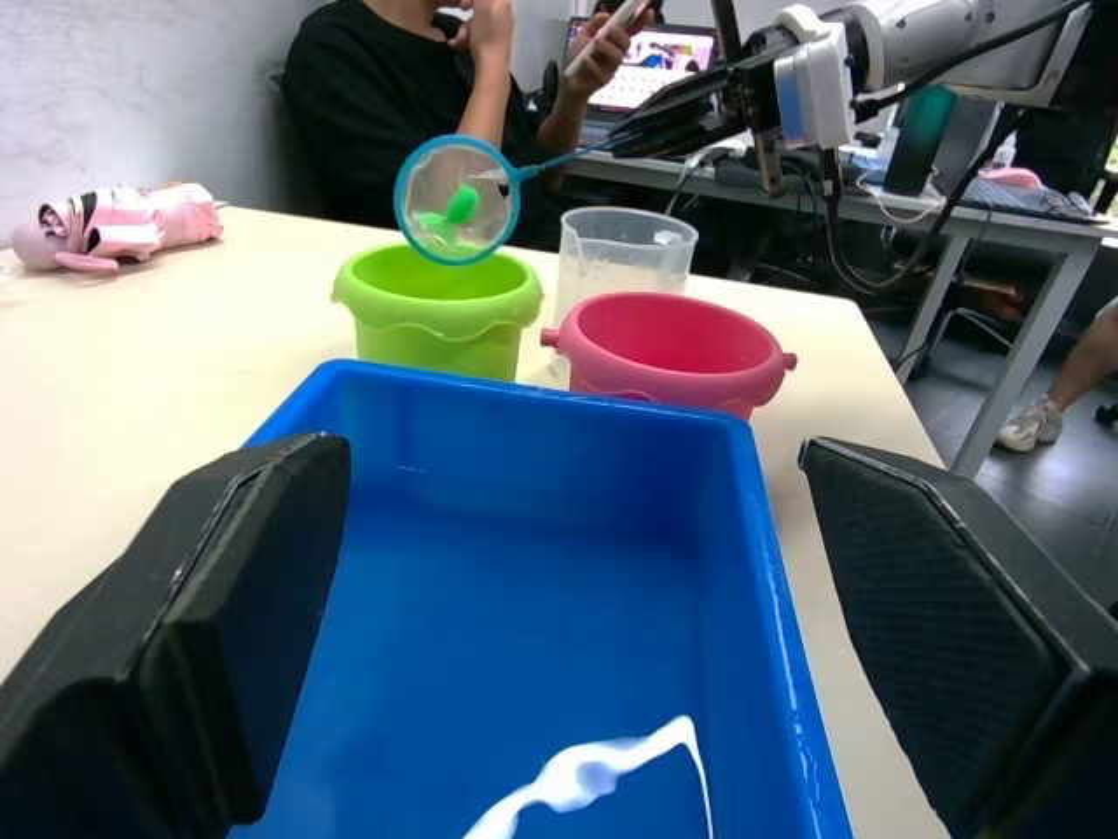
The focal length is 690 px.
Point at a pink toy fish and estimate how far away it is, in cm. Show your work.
Location: (95, 231)
Edges: (106, 189), (124, 261)
Apparent size = √((124 − 106)² + (261 − 189)²) = 74 px
Actual size ≈ 6.4 cm
Depth = focal length × actual size ÷ apparent size = 690 × 6.4 ÷ 74 = 59.7 cm
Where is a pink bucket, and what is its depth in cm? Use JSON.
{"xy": [654, 348], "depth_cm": 41.5}
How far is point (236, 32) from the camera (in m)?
0.841
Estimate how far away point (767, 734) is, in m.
0.184
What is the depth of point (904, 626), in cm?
7.4
